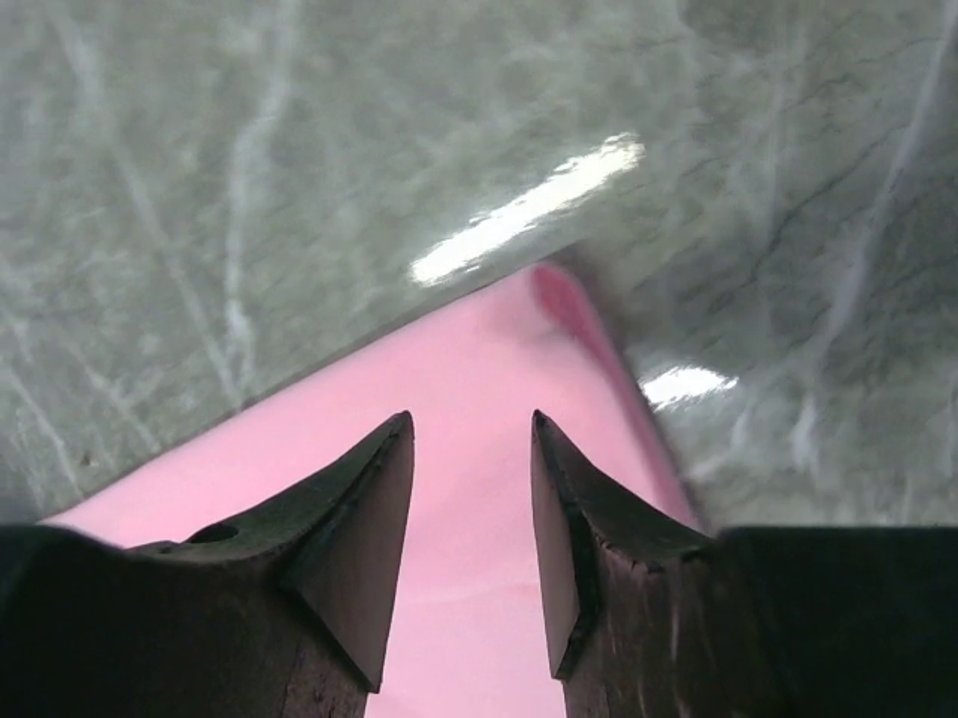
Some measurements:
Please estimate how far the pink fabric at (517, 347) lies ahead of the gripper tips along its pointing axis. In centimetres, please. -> 3.9
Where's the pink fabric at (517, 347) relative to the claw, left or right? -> right
